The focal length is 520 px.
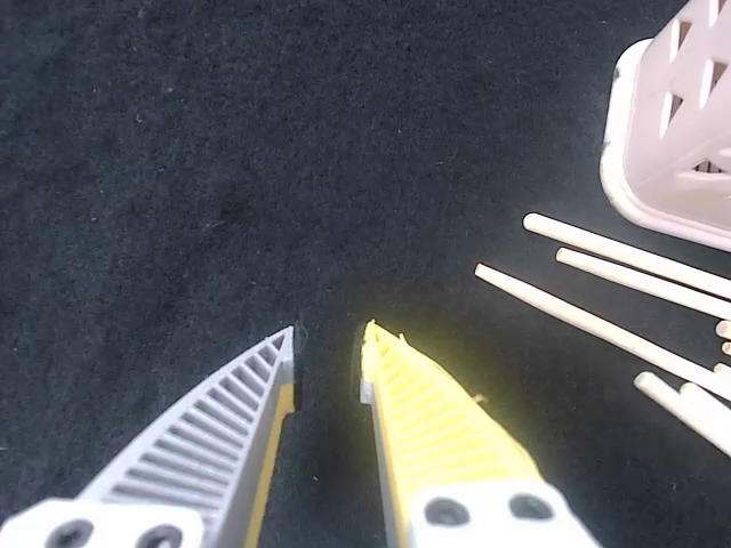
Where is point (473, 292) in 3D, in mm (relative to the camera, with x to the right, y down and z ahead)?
(38, 8, 162)

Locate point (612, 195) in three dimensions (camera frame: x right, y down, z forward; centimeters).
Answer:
(8.5, -2.4, 17.1)

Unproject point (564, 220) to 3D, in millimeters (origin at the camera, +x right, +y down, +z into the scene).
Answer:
(69, -16, 169)

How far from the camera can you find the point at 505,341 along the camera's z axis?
0.159 m

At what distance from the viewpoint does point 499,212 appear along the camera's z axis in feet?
0.553

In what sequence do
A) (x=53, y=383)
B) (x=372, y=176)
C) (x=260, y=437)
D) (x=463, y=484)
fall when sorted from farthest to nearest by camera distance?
(x=372, y=176)
(x=53, y=383)
(x=260, y=437)
(x=463, y=484)

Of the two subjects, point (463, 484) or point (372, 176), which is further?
point (372, 176)

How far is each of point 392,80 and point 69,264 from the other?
11.8cm

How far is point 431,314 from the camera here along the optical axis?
15.9cm

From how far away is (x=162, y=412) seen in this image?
5.67 inches

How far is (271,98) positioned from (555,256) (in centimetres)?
10.6

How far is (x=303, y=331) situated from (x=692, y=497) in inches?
4.87

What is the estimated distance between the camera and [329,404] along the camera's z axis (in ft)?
0.491

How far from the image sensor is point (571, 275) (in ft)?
0.542

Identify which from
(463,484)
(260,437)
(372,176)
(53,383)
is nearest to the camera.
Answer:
(463,484)

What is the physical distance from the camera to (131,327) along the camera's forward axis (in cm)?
15.0

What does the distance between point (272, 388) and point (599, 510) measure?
10.4 cm

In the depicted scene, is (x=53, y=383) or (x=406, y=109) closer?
(x=53, y=383)

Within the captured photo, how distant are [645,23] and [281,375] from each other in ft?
0.602

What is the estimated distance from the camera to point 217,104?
0.557ft

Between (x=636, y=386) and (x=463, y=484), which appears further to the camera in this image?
(x=636, y=386)

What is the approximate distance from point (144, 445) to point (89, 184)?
0.099 metres

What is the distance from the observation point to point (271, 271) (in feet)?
0.517
